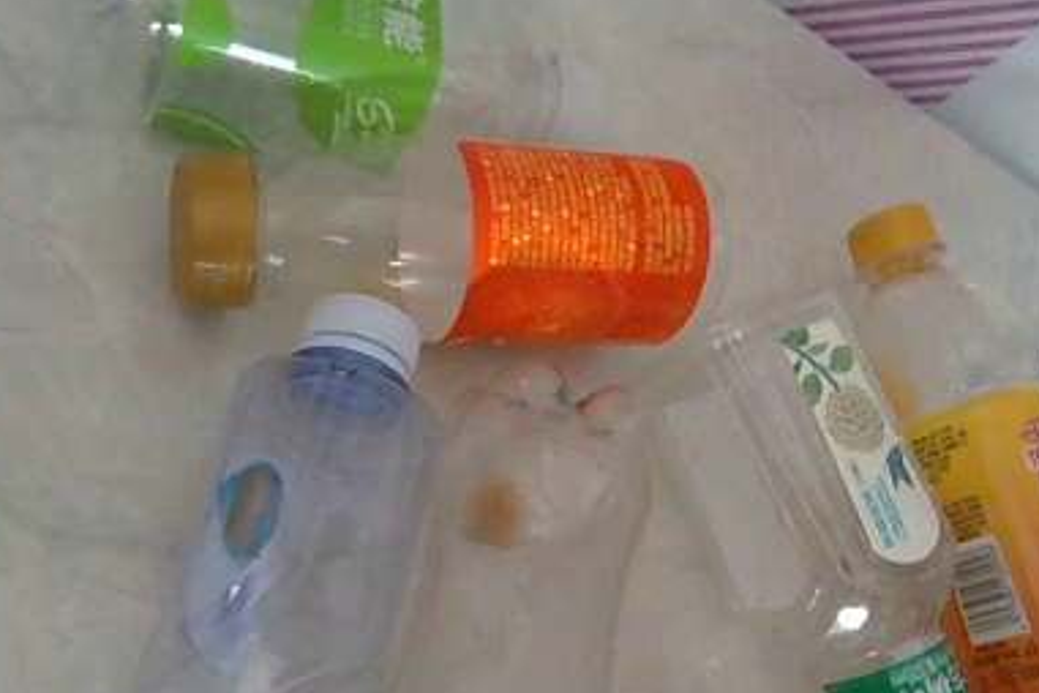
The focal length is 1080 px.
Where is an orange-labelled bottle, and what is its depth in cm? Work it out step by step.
Location: (568, 244)
Endpoints: (444, 145), (444, 342)
Apparent span = 342 - 145 = 197 px
Actual span ≈ 5.3 cm
Depth = focal length × actual span / apparent span = 1080 × 5.3 / 197 = 29.1 cm
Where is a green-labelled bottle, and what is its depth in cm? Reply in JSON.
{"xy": [295, 39], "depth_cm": 28.3}
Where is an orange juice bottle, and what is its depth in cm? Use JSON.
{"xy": [1018, 557], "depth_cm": 34.3}
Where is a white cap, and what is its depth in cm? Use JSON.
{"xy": [361, 331], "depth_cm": 27.6}
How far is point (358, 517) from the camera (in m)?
0.260
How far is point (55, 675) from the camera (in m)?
0.259
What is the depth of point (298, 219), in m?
0.281
